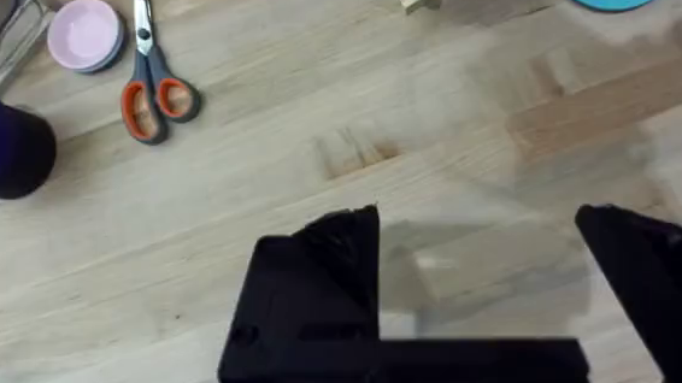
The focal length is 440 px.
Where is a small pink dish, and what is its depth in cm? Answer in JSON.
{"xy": [84, 33], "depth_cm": 46.6}
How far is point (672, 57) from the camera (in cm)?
40.6
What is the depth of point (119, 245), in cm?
43.3
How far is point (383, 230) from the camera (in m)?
0.408
